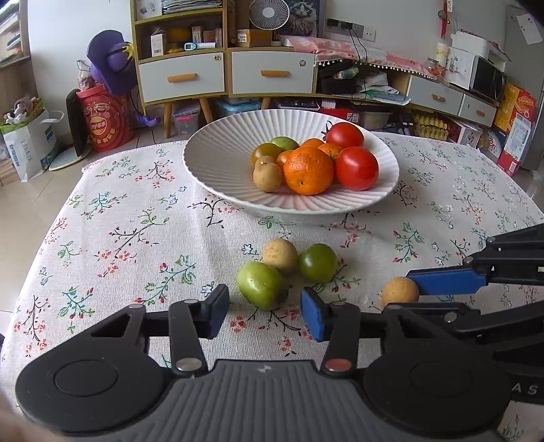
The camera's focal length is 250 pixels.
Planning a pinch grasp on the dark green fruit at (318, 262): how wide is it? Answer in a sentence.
For the dark green fruit at (318, 262), the width is 26 mm.
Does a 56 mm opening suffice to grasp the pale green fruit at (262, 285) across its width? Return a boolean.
True
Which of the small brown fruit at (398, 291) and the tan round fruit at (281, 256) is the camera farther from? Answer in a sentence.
Comparing the tan round fruit at (281, 256) and the small brown fruit at (398, 291), the more distant object is the tan round fruit.
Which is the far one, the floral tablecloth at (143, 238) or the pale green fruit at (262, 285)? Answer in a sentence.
Measured from the camera, the farther of the floral tablecloth and the pale green fruit at (262, 285) is the floral tablecloth.
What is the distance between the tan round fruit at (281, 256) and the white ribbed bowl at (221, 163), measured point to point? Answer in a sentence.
Between the tan round fruit at (281, 256) and the white ribbed bowl, the distance is 117 mm.
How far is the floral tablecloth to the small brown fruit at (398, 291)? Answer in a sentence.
A straight line from the floral tablecloth to the small brown fruit at (398, 291) would be 194 mm long.
